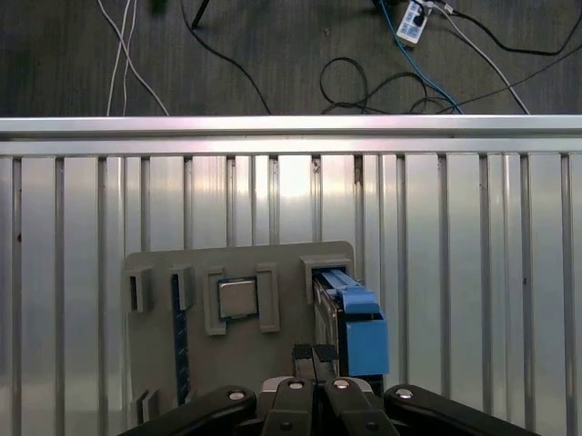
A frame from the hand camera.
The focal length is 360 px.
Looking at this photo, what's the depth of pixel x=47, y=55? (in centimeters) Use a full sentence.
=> Pixel x=47, y=55 appears at a camera distance of 118.3 centimeters.
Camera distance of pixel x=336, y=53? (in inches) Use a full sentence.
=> The z-distance from the camera to pixel x=336, y=53 is 46.6 inches.
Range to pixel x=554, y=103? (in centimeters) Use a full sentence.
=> From the lens, pixel x=554, y=103 is about 120.7 centimeters away.
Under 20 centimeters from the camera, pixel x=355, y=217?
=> no
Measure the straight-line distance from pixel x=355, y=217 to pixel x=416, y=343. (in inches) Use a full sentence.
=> From pixel x=355, y=217 to pixel x=416, y=343 it is 5.2 inches.
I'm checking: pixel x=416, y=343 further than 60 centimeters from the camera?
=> no
